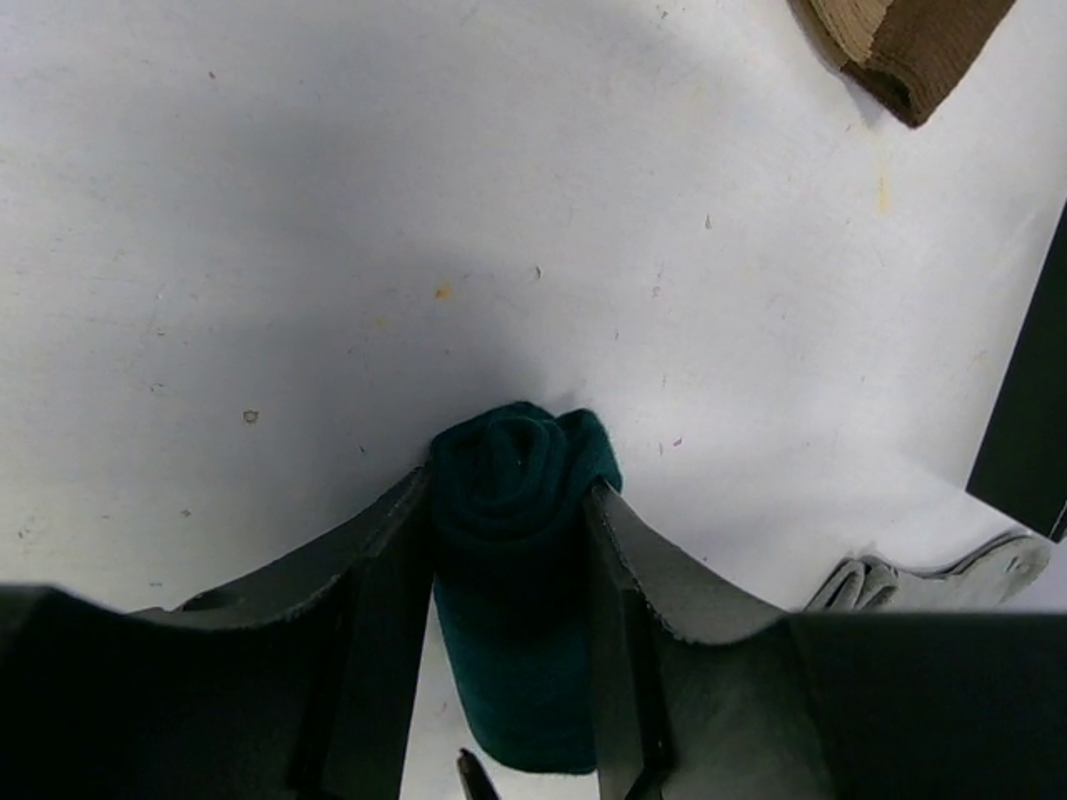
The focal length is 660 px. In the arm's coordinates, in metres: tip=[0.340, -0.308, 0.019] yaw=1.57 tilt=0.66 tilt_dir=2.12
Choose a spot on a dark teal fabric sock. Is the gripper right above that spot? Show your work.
Dark teal fabric sock: at (517, 467)
Spot straight below the gripper: (505, 481)
Offset right in the image ≈ -0.001 m
Offset up in the image ≈ 0.008 m
Image right, in the arm's axes = (cos(yaw), sin(yaw)) = (cos(1.57), sin(1.57)) = (0.001, 1.000)
Image up, in the arm's axes = (-sin(yaw), cos(yaw)) = (-1.000, 0.001)
Move = offset right · image right + offset up · image up = -0.001 · (0.001, 1.000) + 0.008 · (-1.000, 0.001) = (-0.008, -0.001) m
Goal = tip + move = (0.340, -0.308) + (-0.008, -0.001) = (0.332, -0.309) m
Length of the move = √((-0.008)² + (-0.001)²) = 0.008 m
Lined up (within 0.02 m)? 0.008 < 0.02, so yes
